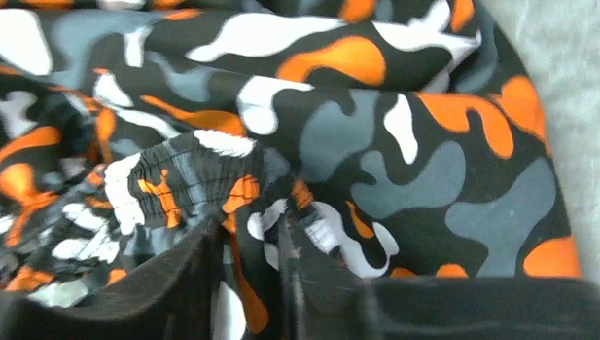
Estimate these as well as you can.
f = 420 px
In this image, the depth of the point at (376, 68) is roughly 0.165m.
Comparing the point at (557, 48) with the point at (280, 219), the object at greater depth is the point at (557, 48).
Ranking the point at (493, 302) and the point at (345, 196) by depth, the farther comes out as the point at (345, 196).
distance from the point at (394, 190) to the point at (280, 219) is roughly 0.046m
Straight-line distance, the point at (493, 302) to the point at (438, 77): 0.151m.
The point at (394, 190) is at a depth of 0.160m.
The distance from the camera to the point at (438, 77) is 0.173m.
